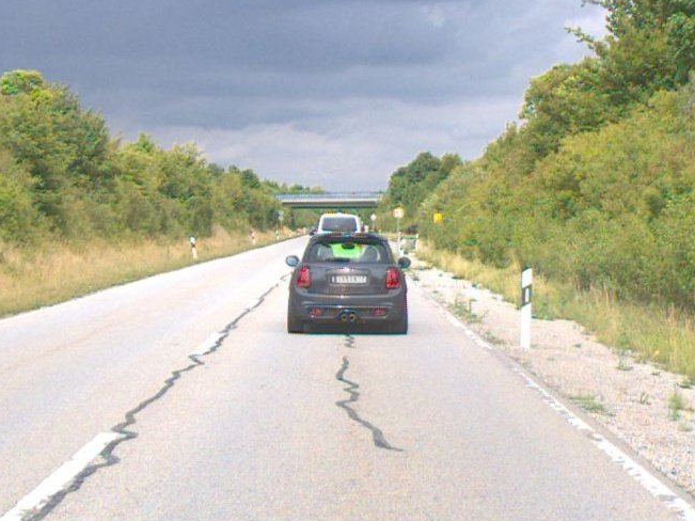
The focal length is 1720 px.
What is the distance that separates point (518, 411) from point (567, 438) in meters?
1.86

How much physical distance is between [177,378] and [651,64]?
140ft

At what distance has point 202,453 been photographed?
1171cm

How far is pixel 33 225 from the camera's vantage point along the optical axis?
184 feet

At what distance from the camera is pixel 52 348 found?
2151cm

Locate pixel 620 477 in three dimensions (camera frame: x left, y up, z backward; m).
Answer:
(-1.68, -1.27, -10.61)

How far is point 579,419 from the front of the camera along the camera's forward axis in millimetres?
13916

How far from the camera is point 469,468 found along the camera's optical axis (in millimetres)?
10963

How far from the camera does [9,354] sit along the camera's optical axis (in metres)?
20.2

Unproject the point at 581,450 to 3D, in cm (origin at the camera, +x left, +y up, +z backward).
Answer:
(-163, -126, -1201)

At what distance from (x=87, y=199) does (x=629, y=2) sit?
2858 cm

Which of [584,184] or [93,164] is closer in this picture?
[584,184]

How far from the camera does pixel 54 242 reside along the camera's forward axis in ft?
201

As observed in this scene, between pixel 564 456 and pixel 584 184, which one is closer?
pixel 564 456

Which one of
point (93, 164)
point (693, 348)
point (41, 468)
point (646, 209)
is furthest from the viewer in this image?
point (93, 164)

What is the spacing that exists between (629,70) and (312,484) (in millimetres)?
49233

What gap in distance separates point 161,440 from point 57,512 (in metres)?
3.31

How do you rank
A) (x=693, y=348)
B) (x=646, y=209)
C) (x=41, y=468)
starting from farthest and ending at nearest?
1. (x=646, y=209)
2. (x=693, y=348)
3. (x=41, y=468)

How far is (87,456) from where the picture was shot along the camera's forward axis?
38.2ft

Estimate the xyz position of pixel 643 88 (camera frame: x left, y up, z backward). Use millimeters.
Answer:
(-10031, 5576, -58215)

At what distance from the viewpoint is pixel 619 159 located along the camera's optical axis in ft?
144

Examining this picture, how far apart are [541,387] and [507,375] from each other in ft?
4.38
